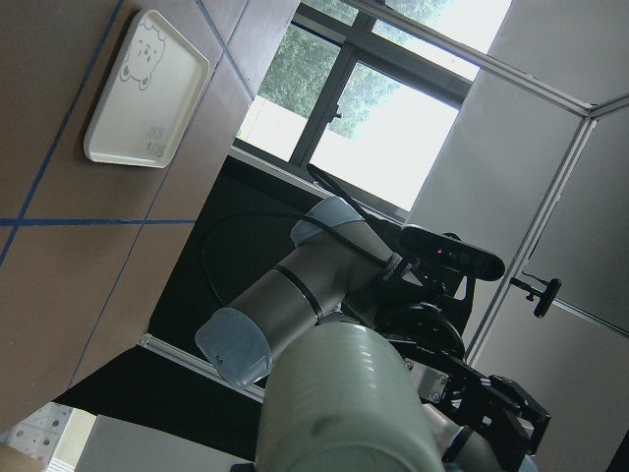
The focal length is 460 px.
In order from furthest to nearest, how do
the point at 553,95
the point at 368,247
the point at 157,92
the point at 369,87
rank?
the point at 369,87 → the point at 553,95 → the point at 157,92 → the point at 368,247

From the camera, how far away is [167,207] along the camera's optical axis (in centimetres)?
105.9

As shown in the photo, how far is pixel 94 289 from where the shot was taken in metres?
0.869

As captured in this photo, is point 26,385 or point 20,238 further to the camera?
point 26,385

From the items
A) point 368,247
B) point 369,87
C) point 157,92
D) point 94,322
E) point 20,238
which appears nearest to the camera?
point 368,247

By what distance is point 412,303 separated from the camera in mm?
405

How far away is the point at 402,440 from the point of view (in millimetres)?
134

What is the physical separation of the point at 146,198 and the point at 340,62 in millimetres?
2106

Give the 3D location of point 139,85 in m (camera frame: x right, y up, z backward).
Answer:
(-0.259, 0.227, -0.674)

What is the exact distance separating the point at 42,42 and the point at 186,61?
350 mm

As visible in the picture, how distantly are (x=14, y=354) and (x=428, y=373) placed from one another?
648 mm

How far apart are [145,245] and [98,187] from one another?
34.6 cm

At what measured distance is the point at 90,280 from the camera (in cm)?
83.6

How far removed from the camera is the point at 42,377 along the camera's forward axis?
0.821m

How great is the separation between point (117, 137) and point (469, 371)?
23.33 inches

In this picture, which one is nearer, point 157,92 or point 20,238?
point 20,238

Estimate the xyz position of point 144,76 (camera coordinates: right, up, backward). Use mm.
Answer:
(-253, 242, -681)

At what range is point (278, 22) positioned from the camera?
4.031 feet

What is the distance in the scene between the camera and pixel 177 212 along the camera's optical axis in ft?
3.781

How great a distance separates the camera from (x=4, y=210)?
1.709 ft

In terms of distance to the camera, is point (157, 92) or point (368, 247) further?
point (157, 92)

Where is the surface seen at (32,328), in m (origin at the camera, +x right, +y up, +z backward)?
(-0.438, -0.140, -0.708)

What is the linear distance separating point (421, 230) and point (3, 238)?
0.484m
